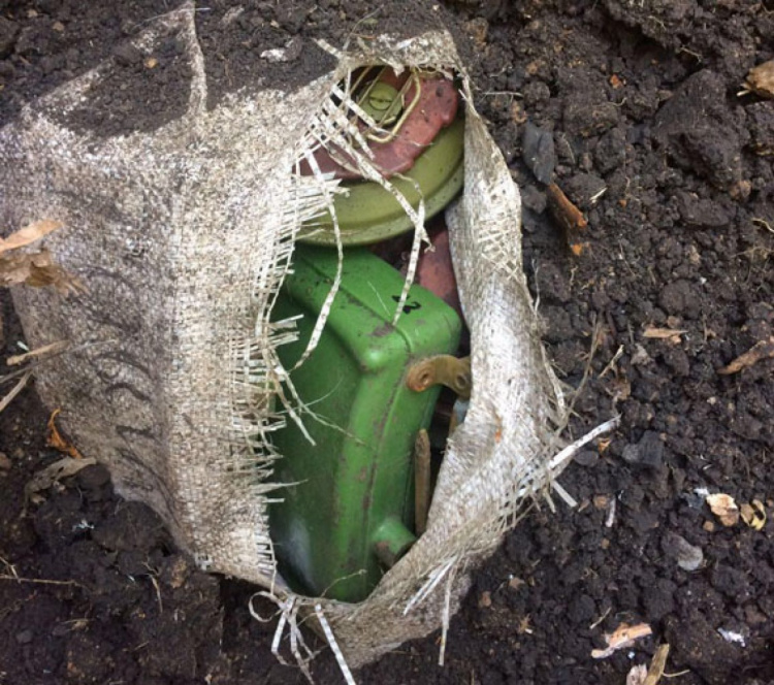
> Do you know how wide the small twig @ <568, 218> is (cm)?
Roughly 1.4 cm.
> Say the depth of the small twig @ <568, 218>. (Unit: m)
0.657 m from the camera.
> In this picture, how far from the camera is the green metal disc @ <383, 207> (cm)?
Looks like 64.9 cm.
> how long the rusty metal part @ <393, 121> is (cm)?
8.8 cm, roughly.
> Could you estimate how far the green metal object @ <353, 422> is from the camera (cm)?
Estimated at 63.0 cm.
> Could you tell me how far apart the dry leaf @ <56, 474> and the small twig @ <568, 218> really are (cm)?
I'd say 30.0 cm.
